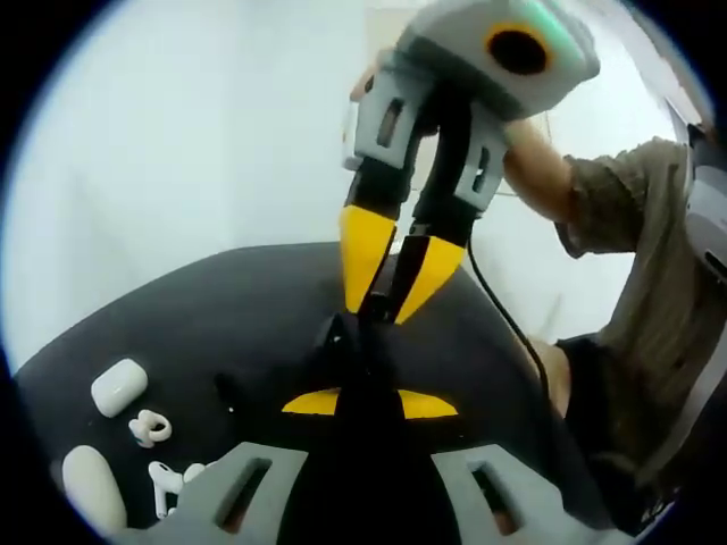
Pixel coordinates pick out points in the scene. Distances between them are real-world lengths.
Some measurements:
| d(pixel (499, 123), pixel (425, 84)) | 45 mm |
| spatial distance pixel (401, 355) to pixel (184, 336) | 220 mm |
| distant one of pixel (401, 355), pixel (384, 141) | pixel (401, 355) |
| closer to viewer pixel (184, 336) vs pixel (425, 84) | pixel (425, 84) |
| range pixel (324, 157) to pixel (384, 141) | 657 mm |
